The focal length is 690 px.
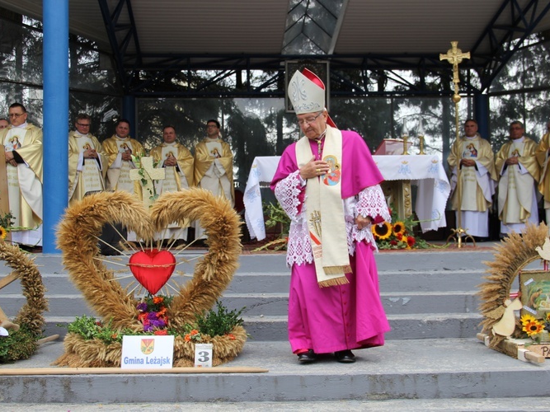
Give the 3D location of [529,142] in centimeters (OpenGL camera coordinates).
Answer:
(399, 100, -1078)

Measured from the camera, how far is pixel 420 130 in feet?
43.8

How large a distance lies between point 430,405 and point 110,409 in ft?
6.29

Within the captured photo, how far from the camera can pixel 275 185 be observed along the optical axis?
500 cm

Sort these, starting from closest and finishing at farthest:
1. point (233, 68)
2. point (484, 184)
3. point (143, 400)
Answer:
point (143, 400) < point (484, 184) < point (233, 68)

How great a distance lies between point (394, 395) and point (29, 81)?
8.89 meters

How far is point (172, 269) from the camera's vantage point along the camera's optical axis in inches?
187

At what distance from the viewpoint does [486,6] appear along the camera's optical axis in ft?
38.6

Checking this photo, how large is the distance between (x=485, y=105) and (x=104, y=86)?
725 cm

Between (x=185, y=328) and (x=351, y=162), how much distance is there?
163 cm

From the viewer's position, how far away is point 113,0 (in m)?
11.3

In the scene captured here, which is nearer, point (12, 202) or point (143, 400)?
point (143, 400)

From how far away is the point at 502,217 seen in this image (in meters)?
10.9

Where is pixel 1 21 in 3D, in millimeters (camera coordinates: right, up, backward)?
(-4215, 2850, -10502)

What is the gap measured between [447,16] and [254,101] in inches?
155

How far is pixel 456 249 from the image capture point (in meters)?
7.73

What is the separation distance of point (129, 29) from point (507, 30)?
6.76m

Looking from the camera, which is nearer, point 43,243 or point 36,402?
point 36,402

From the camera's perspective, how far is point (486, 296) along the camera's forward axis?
5.02 m

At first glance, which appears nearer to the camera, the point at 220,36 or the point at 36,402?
the point at 36,402

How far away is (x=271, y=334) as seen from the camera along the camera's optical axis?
5.53 metres

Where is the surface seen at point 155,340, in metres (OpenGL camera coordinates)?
(-0.78, -0.88, -4.46)

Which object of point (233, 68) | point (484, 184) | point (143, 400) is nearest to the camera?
point (143, 400)
